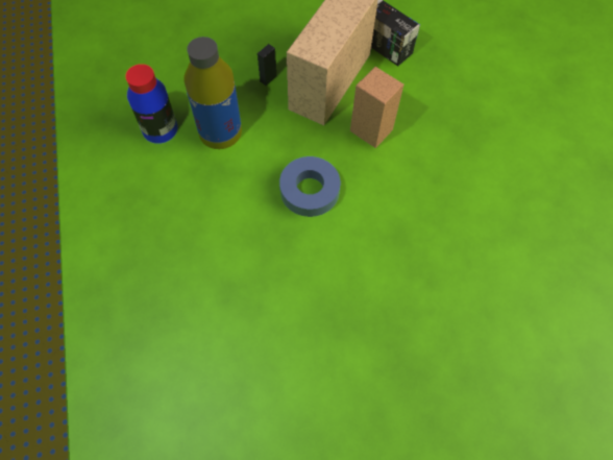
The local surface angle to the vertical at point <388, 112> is 0 deg.
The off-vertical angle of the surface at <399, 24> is 90 deg.
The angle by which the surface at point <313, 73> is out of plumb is 0 deg.
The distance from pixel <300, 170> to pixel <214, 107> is 11.8 cm.
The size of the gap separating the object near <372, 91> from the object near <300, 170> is 6.1 cm.
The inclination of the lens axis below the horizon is 65 deg.
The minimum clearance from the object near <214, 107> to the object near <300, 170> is 7.6 cm.
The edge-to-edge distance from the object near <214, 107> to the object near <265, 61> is 6.1 cm.
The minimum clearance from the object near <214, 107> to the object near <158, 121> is 2.6 cm.
